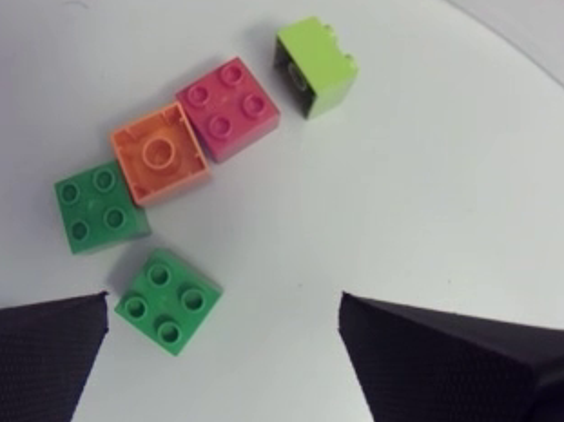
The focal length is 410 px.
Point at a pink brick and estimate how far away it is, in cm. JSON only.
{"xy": [229, 109], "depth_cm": 16.3}
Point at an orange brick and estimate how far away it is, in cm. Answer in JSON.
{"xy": [158, 156], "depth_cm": 16.4}
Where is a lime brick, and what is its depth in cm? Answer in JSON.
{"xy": [316, 66], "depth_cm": 15.1}
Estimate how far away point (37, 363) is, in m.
0.07
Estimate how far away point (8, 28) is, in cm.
19.7
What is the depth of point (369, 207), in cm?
17.4
